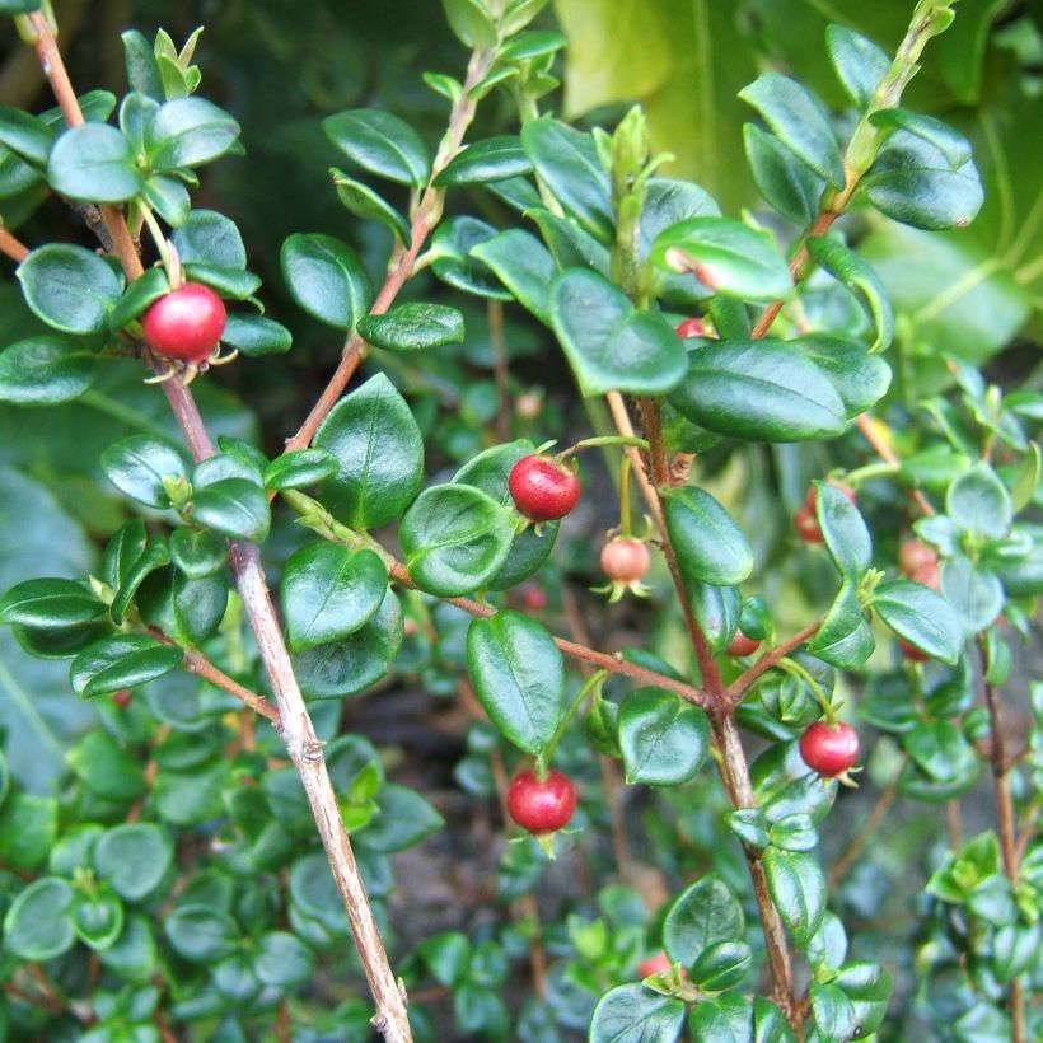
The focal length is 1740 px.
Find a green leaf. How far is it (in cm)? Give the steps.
Location: (758, 392)
Edges: (683, 379), (843, 408)
Apparent size = sqrt((843 - 683)**2 + (408 - 379)**2) = 163 px
Physical size ~ 2.0 cm
Distance from the camera = focal length * physical size / apparent size = 1740 * 2.0 / 163 = 21.3 cm
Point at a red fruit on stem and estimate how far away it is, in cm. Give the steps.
Location: (186, 323)
Edges: (148, 344), (223, 303)
Apparent size = sqrt((223 - 148)**2 + (344 - 303)**2) = 85 px
Physical size ~ 1.1 cm
Distance from the camera = focal length * physical size / apparent size = 1740 * 1.1 / 85 = 22.5 cm
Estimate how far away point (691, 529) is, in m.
0.226
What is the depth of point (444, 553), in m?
0.232
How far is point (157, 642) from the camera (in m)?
0.240
